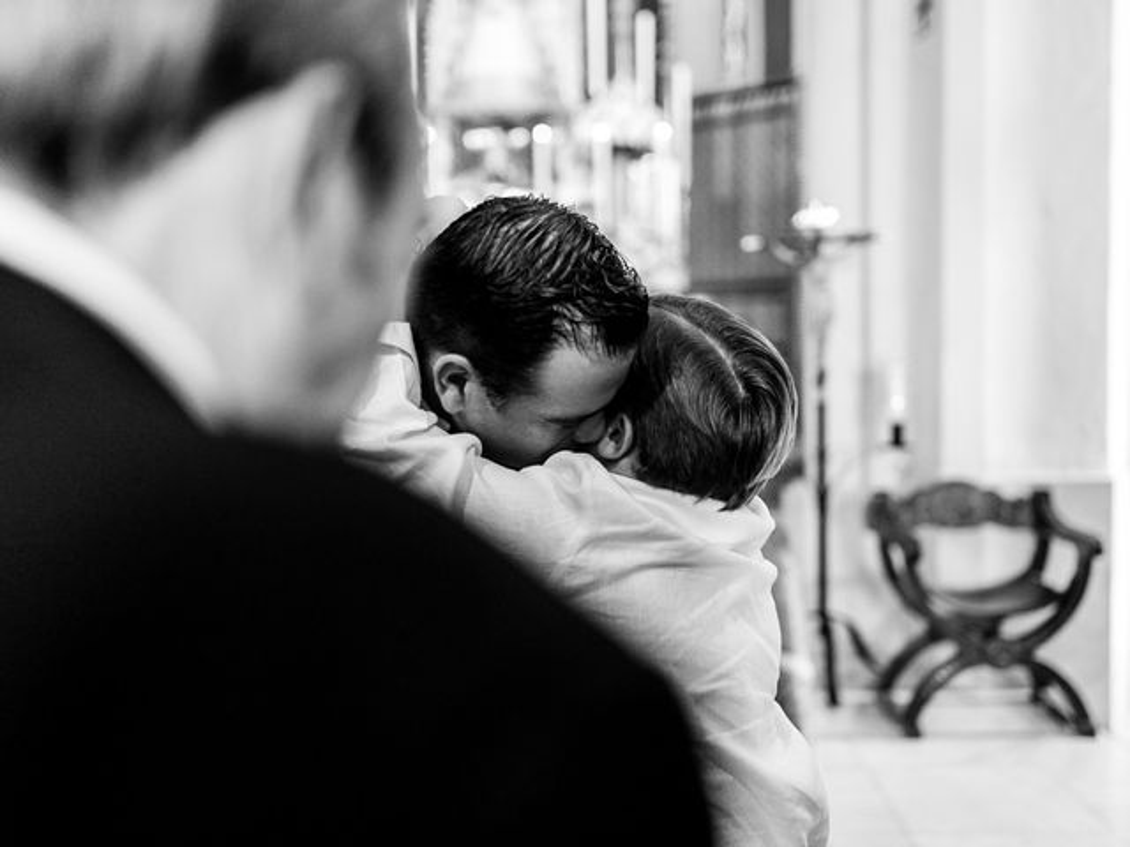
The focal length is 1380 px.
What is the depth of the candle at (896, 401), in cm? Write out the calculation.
Endpoints: (897, 363), (896, 449)
Actual size ≈ 34.1 cm
Size in pixels = sqrt((897 - 896)^2 + (449 - 363)^2) = 86 px
Depth = focal length * actual size / size in pixels = 1380 * 34.1 / 86 = 547.2 cm
